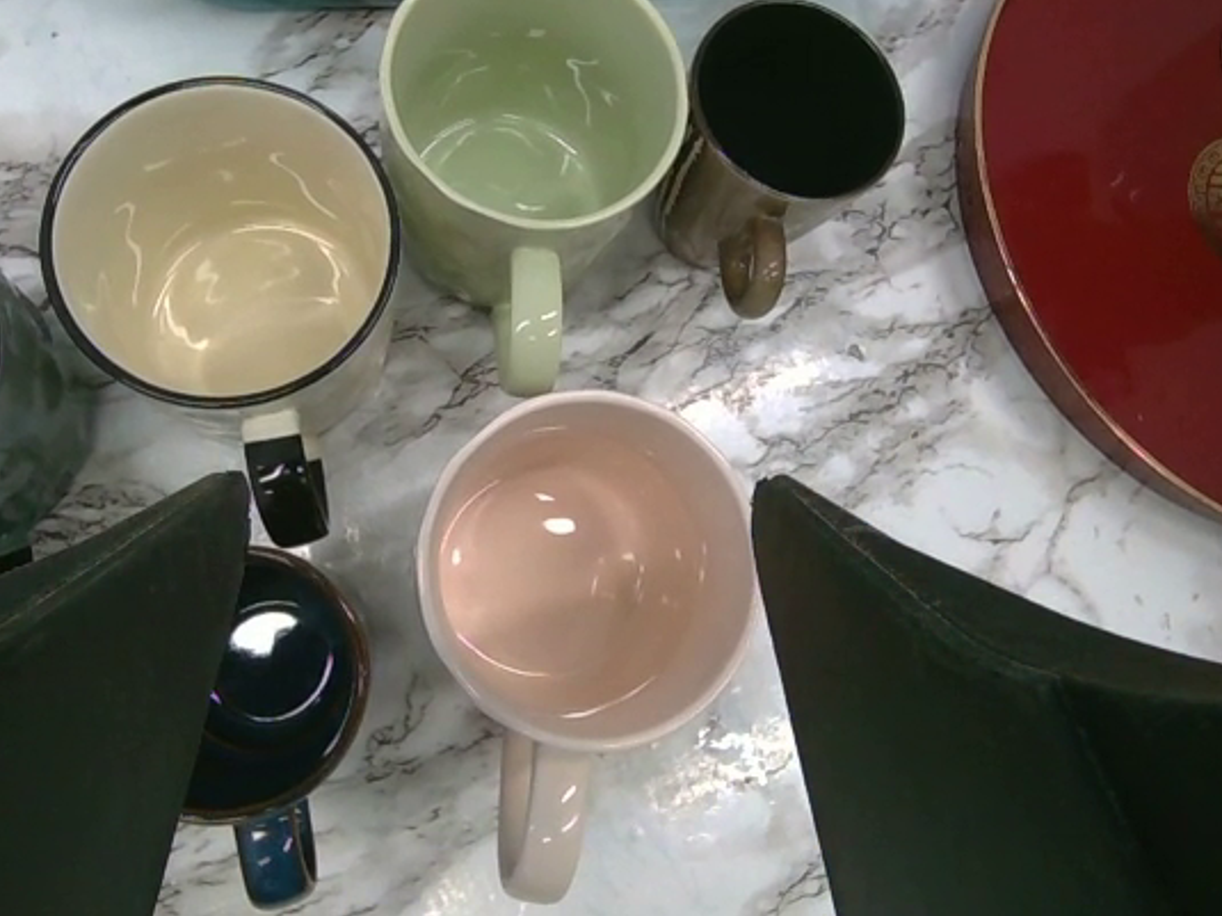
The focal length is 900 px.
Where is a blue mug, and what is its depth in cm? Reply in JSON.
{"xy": [288, 700], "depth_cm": 26.4}
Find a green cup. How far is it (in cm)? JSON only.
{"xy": [533, 78], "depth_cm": 30.2}
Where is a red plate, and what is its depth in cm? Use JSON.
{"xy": [1106, 140], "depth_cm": 38.0}
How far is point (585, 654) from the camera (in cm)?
29.8
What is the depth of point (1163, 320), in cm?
36.3
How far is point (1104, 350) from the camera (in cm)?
35.5
